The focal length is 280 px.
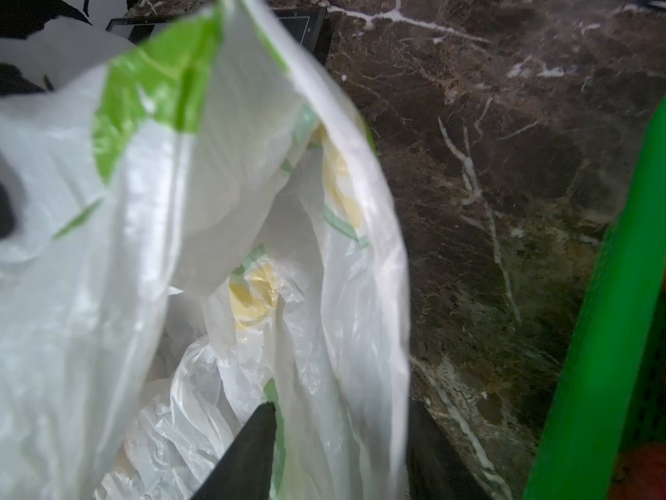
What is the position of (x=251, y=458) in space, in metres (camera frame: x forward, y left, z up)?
(0.065, 0.019, -0.046)

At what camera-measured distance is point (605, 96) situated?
226 millimetres

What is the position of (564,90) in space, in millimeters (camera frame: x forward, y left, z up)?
(235, -193, 124)

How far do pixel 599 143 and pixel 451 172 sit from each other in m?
0.11

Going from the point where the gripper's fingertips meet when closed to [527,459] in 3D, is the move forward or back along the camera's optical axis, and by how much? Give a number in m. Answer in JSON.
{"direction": "forward", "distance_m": 0.073}

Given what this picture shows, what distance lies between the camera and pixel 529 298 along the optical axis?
19.3cm

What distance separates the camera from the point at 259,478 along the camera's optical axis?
64 mm

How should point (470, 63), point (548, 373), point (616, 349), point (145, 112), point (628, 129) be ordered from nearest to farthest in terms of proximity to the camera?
1. point (145, 112)
2. point (616, 349)
3. point (548, 373)
4. point (628, 129)
5. point (470, 63)

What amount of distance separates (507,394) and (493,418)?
0.02m

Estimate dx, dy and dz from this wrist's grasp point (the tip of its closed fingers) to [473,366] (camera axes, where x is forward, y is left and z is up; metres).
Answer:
(0.095, -0.090, -0.021)

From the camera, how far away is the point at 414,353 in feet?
0.65

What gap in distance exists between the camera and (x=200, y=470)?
0.498ft

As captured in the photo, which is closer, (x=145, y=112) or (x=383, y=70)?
(x=145, y=112)

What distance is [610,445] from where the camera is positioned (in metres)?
0.09

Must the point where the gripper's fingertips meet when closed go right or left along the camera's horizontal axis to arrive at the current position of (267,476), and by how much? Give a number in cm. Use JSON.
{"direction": "left", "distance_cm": 2.2}

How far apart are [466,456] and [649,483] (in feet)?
0.27

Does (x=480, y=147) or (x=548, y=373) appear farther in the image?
(x=480, y=147)

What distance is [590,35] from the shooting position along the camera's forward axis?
24.5 cm

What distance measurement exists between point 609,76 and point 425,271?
21.6cm

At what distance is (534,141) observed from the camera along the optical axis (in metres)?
0.23

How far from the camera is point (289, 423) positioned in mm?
116

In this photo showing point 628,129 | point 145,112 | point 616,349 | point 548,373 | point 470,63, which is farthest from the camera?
point 470,63

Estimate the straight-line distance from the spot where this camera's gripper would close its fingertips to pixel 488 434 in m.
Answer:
0.14

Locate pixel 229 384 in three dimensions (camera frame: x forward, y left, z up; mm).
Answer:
(166, 62, -75)

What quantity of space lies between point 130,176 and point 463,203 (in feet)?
0.73

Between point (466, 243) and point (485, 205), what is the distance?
0.109 feet

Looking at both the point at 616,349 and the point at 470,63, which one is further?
the point at 470,63
